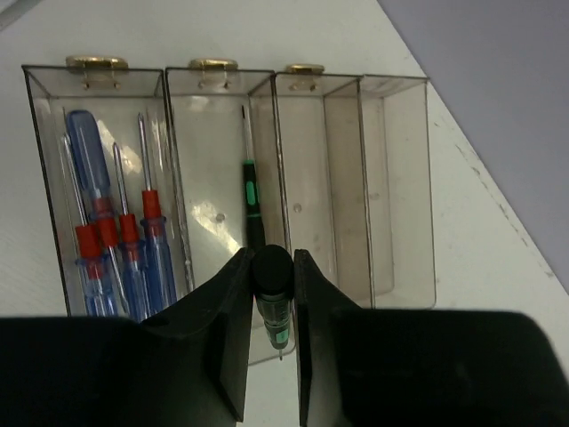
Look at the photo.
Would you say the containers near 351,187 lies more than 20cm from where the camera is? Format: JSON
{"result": true}
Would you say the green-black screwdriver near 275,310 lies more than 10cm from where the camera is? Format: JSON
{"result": true}
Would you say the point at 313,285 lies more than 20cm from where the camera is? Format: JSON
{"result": false}
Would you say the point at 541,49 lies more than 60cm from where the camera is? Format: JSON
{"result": false}
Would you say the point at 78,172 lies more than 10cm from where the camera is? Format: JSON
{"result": true}
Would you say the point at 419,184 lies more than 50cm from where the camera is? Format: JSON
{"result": false}
